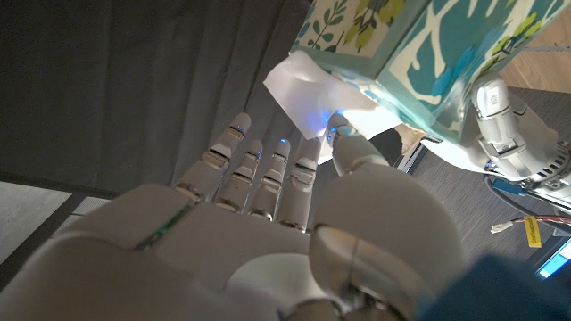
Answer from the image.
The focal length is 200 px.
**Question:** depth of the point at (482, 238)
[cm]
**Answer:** About 158.5 centimetres

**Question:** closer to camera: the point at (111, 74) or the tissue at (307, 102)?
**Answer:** The tissue at (307, 102)

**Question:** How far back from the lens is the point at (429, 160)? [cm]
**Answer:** About 202.5 centimetres

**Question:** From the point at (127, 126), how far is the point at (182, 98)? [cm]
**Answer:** About 17.9 centimetres

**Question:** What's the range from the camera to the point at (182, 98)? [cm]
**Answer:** About 61.4 centimetres

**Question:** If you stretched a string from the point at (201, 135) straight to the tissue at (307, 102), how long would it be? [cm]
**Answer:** About 62.8 centimetres

